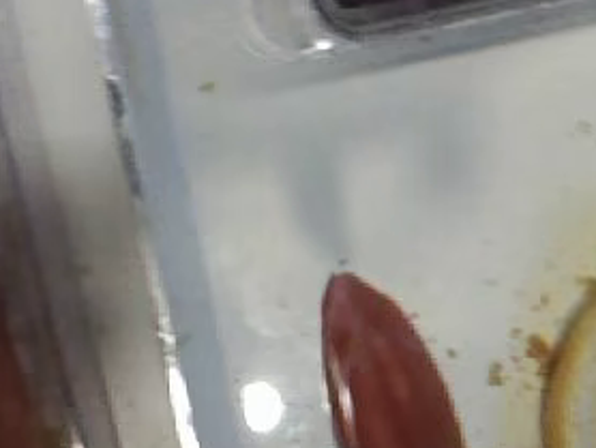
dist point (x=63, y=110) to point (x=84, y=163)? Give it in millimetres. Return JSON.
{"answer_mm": 12}
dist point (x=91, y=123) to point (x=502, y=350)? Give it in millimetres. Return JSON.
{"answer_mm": 108}
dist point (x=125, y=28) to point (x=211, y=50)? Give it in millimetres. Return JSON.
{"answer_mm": 18}
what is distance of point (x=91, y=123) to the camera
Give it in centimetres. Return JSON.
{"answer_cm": 23.6}
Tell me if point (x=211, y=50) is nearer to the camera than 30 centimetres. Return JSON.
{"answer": true}
